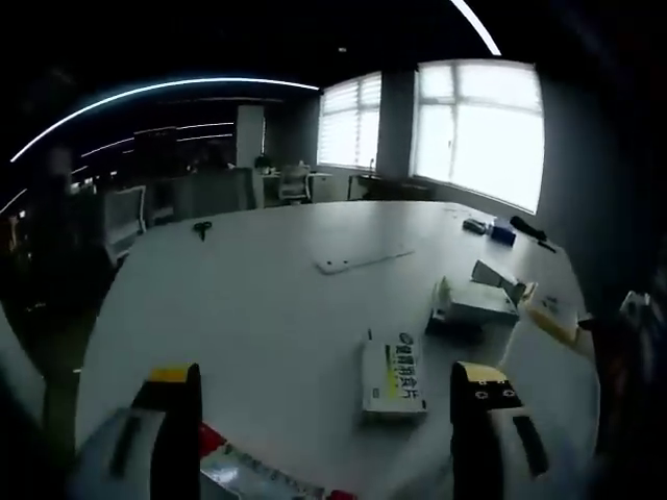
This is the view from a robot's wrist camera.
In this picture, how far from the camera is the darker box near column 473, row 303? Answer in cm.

Its depth is about 24.9 centimeters.

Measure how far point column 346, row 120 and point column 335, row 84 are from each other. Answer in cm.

My estimate is 100.8 centimeters.

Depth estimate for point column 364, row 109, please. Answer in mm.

Its depth is about 3151 millimeters.

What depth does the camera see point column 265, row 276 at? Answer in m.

0.398 meters or so.

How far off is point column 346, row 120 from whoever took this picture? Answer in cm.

Close to 358.9 centimeters.

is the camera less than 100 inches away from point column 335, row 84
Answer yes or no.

no

